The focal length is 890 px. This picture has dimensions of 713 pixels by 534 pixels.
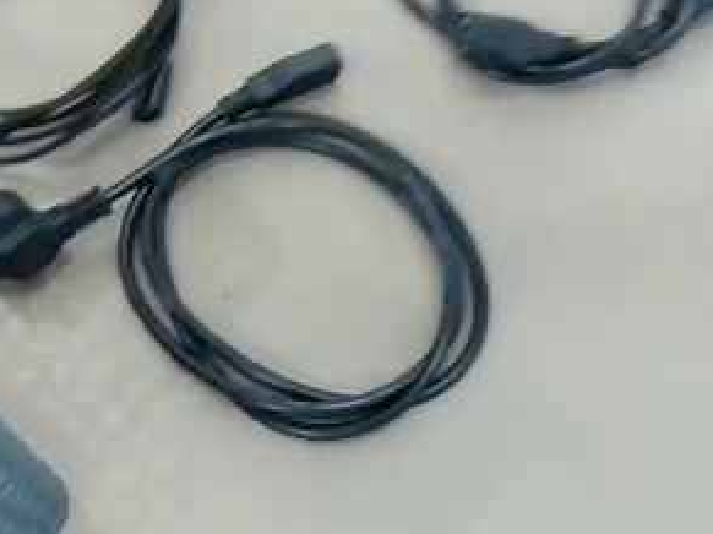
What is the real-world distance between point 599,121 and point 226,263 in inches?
7.52

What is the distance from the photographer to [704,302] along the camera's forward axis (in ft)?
1.243

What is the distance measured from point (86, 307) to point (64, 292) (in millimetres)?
14

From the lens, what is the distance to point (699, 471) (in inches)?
13.67

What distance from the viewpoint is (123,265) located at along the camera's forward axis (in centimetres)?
37.9

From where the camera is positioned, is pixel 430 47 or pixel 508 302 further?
pixel 430 47

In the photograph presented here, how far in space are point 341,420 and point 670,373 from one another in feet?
0.472

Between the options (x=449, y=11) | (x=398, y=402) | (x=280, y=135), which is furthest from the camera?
(x=449, y=11)

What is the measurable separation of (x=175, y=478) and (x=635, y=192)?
0.245 meters

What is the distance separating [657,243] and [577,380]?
0.079 meters

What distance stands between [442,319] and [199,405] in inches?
4.21

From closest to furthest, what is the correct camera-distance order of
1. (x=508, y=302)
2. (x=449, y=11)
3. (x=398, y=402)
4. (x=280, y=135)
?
1. (x=398, y=402)
2. (x=508, y=302)
3. (x=280, y=135)
4. (x=449, y=11)

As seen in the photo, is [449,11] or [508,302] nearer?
[508,302]

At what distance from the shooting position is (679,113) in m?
0.420

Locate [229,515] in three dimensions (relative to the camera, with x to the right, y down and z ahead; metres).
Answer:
(-0.051, 0.099, 0.340)

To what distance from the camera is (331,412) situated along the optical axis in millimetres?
347

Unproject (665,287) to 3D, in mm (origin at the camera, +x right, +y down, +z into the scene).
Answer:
(139, 7, 382)

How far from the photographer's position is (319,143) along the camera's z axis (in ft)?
1.323

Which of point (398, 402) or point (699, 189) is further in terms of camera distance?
point (699, 189)

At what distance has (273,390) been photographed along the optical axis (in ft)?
1.168

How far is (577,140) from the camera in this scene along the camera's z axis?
0.412m

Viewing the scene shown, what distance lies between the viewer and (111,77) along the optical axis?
406mm

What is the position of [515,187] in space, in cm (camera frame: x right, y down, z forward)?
(7.3, -3.7, 40.2)
